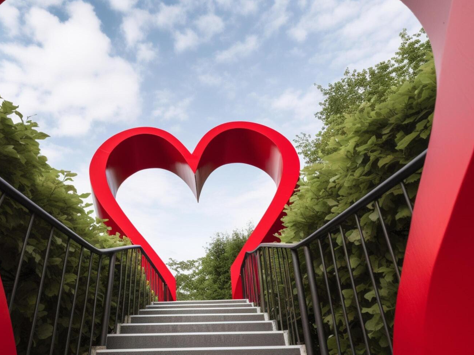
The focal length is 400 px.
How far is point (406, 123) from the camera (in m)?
2.769
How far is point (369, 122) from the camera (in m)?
2.869
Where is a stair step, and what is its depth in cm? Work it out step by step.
Pixel: (195, 339)
Edge pixels: (108, 341), (285, 338)
Size in the image = sqrt((285 - 108)^2 + (341 - 338)^2) = 177 px
Actual size: about 153.5 cm
Distance = focal length * actual size / size in the image = 400 * 153.5 / 177 = 346.9 cm
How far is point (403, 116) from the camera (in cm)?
277.9
